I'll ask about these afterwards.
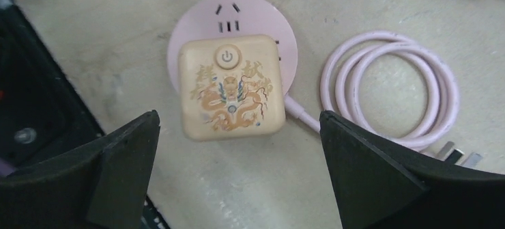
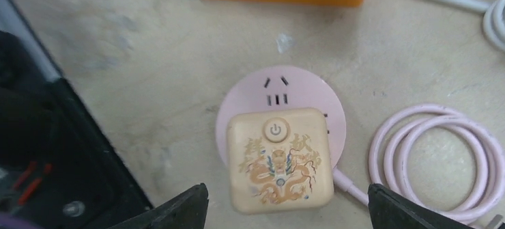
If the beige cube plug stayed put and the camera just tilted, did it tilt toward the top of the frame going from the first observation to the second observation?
yes
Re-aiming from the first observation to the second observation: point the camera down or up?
up
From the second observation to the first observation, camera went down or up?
down
